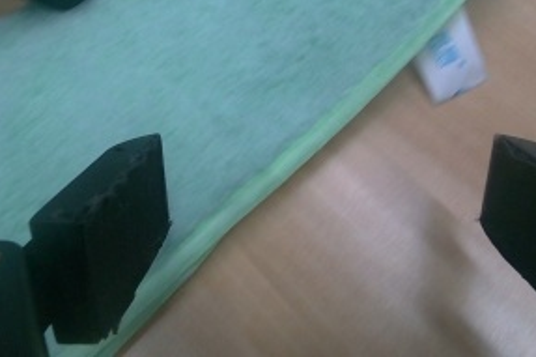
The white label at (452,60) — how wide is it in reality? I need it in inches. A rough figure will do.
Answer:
1 inch.
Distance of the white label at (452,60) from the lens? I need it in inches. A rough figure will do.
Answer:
6 inches.
